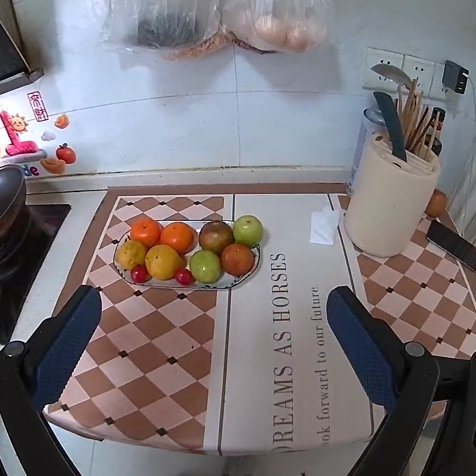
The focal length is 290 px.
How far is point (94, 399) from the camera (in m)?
0.346
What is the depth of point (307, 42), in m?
0.368
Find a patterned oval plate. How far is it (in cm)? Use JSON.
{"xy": [246, 271], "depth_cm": 47.1}
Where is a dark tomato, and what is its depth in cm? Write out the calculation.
Position in the image: (215, 236)
Opposite edges: (201, 249), (228, 225)
Apparent size = √((228 - 201)² + (249 - 225)²) = 36 px
Physical size ≈ 6.5 cm
Distance from the camera = focal length × physical size / apparent size = 290 × 6.5 / 36 = 52.4 cm
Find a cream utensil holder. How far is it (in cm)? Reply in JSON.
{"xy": [391, 204], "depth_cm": 42.0}
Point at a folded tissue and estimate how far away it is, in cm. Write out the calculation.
Position in the image: (324, 225)
Opposite edges: (321, 244), (327, 205)
Apparent size = √((327 - 321)² + (244 - 205)²) = 39 px
Physical size ≈ 7.9 cm
Distance from the camera = focal length × physical size / apparent size = 290 × 7.9 / 39 = 58.7 cm
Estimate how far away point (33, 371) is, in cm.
6.2
